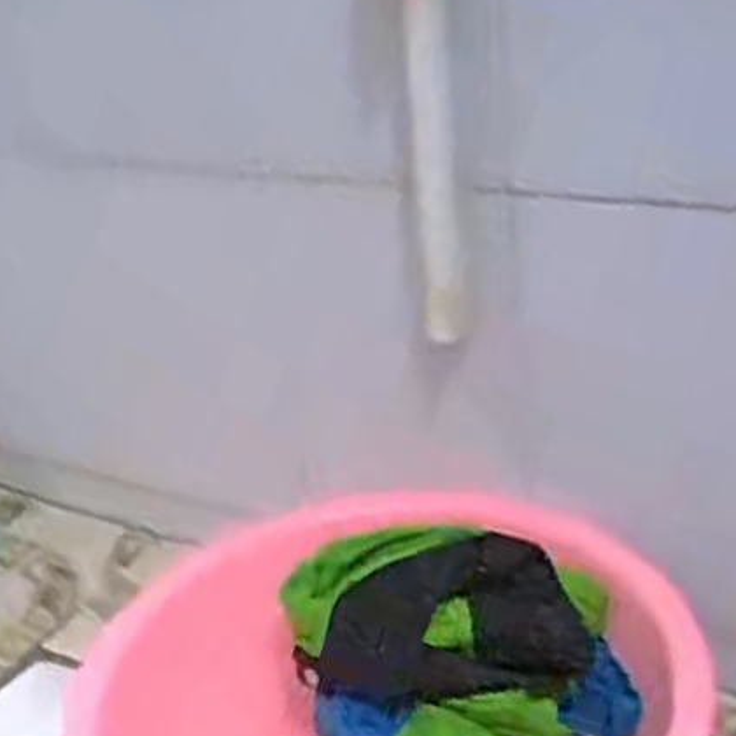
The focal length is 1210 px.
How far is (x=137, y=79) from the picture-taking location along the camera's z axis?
3.296 ft

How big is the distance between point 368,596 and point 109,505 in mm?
453

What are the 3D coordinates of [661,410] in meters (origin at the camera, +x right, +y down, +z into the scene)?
(0.245, 0.036, 1.025)

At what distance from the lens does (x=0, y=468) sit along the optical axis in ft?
3.90

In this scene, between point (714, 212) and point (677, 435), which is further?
point (677, 435)

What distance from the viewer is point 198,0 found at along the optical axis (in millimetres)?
889

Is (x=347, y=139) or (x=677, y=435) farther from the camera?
(x=677, y=435)

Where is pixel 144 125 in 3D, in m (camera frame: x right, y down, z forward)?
(-0.191, -0.207, 1.034)

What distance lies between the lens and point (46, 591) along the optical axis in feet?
3.45

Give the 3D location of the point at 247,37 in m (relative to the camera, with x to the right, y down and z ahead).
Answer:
(-0.086, -0.237, 0.874)

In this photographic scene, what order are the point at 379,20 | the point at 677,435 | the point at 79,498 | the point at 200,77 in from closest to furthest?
the point at 379,20 → the point at 200,77 → the point at 677,435 → the point at 79,498

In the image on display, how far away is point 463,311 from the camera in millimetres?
968

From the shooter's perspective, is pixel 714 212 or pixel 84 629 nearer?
pixel 714 212

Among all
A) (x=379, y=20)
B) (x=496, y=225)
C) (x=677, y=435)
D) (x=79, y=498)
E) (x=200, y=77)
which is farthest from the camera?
(x=79, y=498)

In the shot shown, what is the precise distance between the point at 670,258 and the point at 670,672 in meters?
0.27

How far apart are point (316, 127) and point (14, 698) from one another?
0.49 meters

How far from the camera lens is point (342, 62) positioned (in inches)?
31.58

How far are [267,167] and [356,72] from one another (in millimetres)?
181

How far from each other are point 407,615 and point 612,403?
332 millimetres

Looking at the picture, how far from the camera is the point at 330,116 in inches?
33.72

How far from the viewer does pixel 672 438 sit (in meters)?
1.06

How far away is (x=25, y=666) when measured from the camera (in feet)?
3.15

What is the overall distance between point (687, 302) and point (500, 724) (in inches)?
13.34
